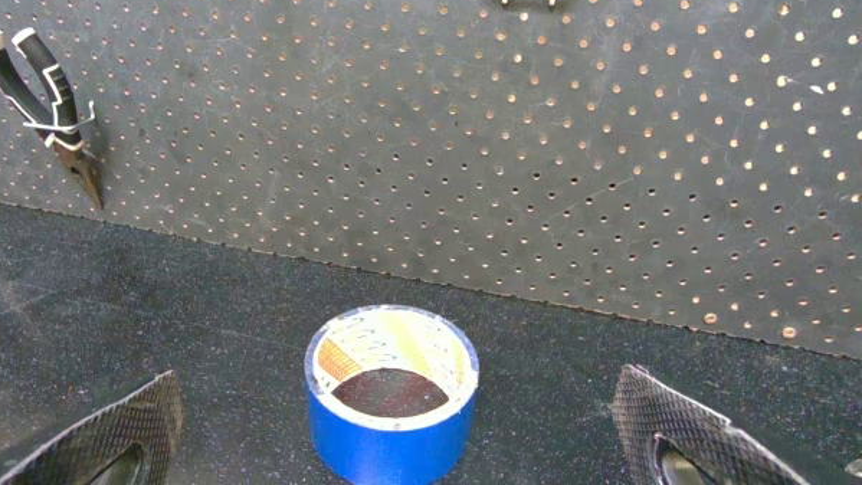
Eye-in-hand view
1. Which direction and how far sideways to align the fingertips with the blue tape roll at pixel [390, 397]?
0.8 cm to the left
2. would 6 cm of forward travel leave the gripper short of the blue tape roll at pixel [390, 397]
a) No b) Yes
b
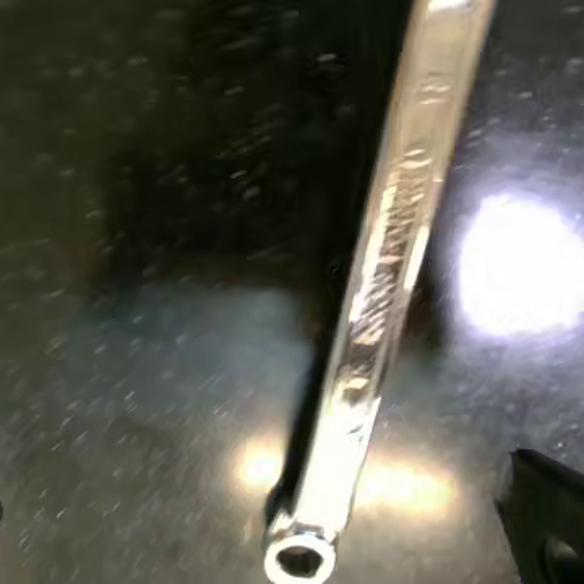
3. Which direction and how far sideways to align the fingertips with the metal combination wrench at pixel [386, 292]?
a) 2.9 cm to the left b) 2.9 cm to the right
b
4. would 5 cm of forward travel leave the gripper short of the metal combination wrench at pixel [386, 292]
a) No b) Yes
a
